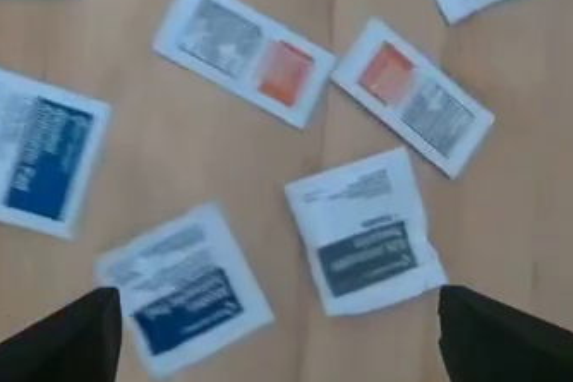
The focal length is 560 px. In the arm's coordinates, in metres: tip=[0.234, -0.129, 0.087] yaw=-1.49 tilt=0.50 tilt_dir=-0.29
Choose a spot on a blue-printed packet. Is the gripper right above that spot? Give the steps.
Blue-printed packet: pixel (179, 273)
Going straight down, the gripper lands at: (214, 301)
Gap right in the image: about -0.012 m
Gap up in the image: about 0.010 m
Image right, in the arm's axes = (cos(yaw), sin(yaw)) = (cos(-1.49), sin(-1.49)) = (0.081, -0.997)
Image up, in the arm's axes = (-sin(yaw), cos(yaw)) = (0.997, 0.081)
Move = gap right * image right + gap up * image up = -0.012 * (0.081, -0.997) + 0.010 * (0.997, 0.081) = (0.009, 0.013) m
Target = tip + move = (0.234, -0.129) + (0.009, 0.013) = (0.243, -0.116) m
Distance to move = sqrt(0.009^2 + 0.013^2) = 0.016 m
Lined up (within 0.02 m)? 0.016 < 0.02, so yes
